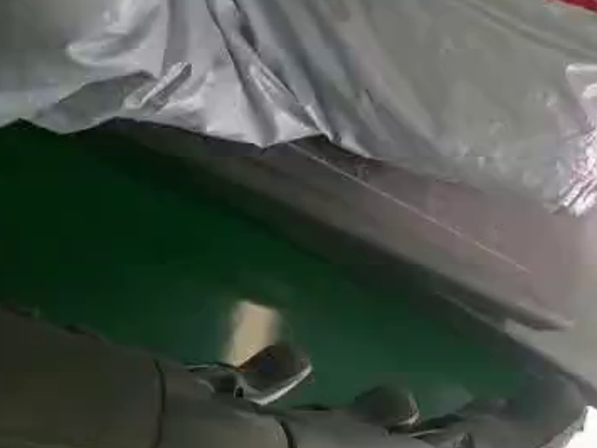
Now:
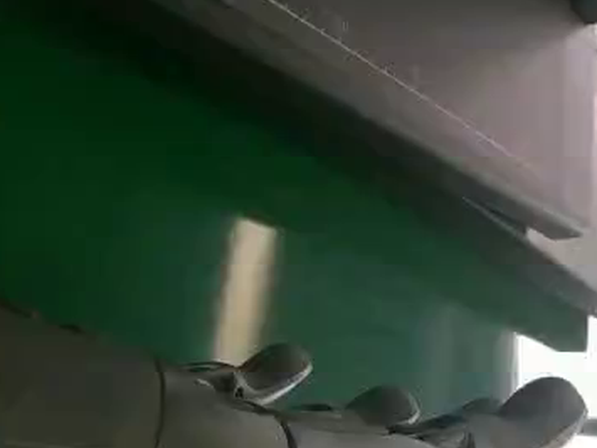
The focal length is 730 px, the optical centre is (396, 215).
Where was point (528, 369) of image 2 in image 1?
out of view
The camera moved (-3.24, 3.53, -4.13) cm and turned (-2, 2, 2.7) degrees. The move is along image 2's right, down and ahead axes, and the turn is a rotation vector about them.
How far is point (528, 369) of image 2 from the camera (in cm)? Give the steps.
In image 1: out of view, so can't triangulate
Depth ≈ 54.6 cm
